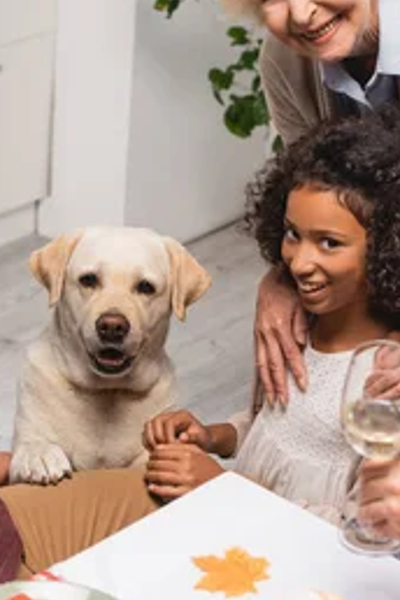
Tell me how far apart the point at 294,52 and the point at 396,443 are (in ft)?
3.71

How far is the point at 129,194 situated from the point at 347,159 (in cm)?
198

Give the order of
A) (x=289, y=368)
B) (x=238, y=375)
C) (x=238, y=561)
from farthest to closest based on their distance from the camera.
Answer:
1. (x=238, y=375)
2. (x=289, y=368)
3. (x=238, y=561)

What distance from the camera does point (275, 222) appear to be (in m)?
2.64

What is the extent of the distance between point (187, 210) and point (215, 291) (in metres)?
0.30

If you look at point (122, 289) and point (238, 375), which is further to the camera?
point (238, 375)

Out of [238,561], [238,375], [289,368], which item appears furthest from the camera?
[238,375]

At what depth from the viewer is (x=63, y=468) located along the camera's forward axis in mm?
2696

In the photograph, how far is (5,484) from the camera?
2714mm

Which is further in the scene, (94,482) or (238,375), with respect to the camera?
(238,375)

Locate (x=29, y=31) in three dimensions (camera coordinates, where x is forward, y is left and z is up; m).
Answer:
(4.24, 0.44, 0.69)

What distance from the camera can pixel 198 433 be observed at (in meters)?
2.62

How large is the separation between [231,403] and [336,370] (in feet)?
4.70

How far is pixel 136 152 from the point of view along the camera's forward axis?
4347 mm

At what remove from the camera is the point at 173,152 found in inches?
176

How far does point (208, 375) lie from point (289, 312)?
1480 millimetres

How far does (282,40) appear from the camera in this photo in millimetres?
2638

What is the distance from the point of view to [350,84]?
2.68m

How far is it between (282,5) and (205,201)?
2.11m

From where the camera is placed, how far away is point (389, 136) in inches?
97.9

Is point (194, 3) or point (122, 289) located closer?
point (122, 289)

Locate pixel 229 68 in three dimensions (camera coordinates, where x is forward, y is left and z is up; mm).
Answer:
(4290, -77, 606)

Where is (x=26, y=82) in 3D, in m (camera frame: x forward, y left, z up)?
(4.30, 0.45, 0.57)
